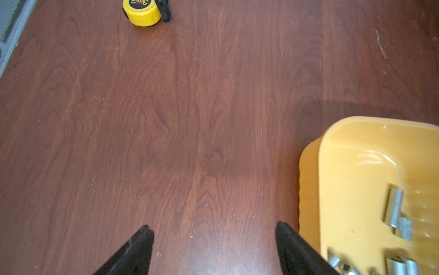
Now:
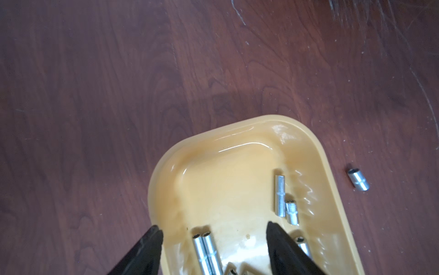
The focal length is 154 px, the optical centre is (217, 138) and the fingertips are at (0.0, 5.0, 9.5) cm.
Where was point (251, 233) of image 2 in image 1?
[356, 230]
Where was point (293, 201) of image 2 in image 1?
[408, 218]
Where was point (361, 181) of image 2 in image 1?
out of view
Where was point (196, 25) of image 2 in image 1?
[344, 45]
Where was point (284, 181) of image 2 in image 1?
[402, 195]
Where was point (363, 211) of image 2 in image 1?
out of view
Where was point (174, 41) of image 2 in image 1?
[323, 51]
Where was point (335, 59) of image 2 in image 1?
out of view
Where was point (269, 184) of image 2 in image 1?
[382, 195]
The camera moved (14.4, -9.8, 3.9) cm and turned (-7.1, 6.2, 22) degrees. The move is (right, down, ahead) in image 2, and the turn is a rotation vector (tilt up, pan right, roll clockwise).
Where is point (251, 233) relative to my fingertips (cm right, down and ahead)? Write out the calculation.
Same point in image 1: (356, 230)
Lens distortion: small
Corrected for the turn = (356, 230) rotated by (7.1, -6.2, -22) degrees = (341, 152)
Shift in x = 341 − 251 = 90 px
Pixels from centre = 341 − 217 = 124 px
Depth = (focal length × move right − pixels from centre × move ahead) ÷ shift = (154 × 14.4 − 124 × 3.9) ÷ 90 = (2217.6 − 483.6) ÷ 90 = 1734 ÷ 90 = 19.3 cm
Right of the camera ≈ 4.3 cm
Down from the camera ≈ 11.1 cm
From the fingertips = (right, down, depth) − fingertips = (4.3, 11.1, 19.3) − (0.0, 5.0, 9.5) = (4.3, 6.1, 9.8) cm
If I closed now, would that point be between the fingertips? no
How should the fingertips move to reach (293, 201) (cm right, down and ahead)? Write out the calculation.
Same point in image 1: (408, 218)
Lens distortion: small
Corrected for the turn = (408, 218) rotated by (7.1, -6.2, -22) degrees = (377, 126)
Shift in x = 377 − 293 = 84 px
Pixels from centre = 377 − 217 = 160 px
Depth = (focal length × move right − pixels from centre × move ahead) ÷ shift = (154 × 14.4 − 160 × 3.9) ÷ 84 = (2217.6 − 624) ÷ 84 = 1593.6 ÷ 84 = 19.0 cm
Right of the camera ≈ 9.4 cm
Down from the camera ≈ 7.3 cm
From the fingertips = (right, down, depth) − fingertips = (9.4, 7.3, 19.0) − (0.0, 5.0, 9.5) = (9.4, 2.3, 9.5) cm
If I closed now, would that point be between the fingertips? no
